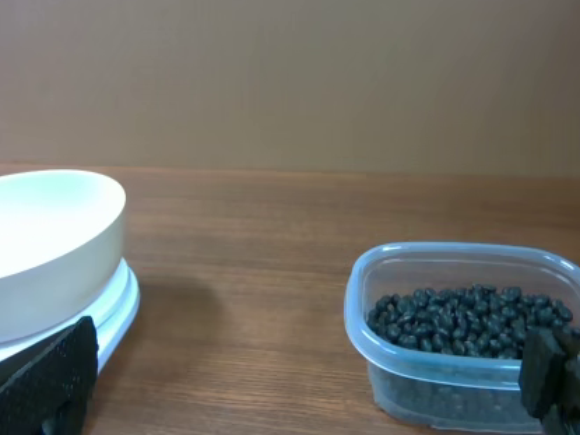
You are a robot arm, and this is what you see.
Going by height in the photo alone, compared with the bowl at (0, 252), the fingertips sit lower.
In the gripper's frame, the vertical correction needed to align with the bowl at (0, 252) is 13.9 cm down.
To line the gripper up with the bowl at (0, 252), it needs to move 26.8 cm to the left.
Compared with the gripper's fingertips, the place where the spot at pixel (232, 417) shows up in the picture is lower.
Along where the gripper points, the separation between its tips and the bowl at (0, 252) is 24.6 cm.
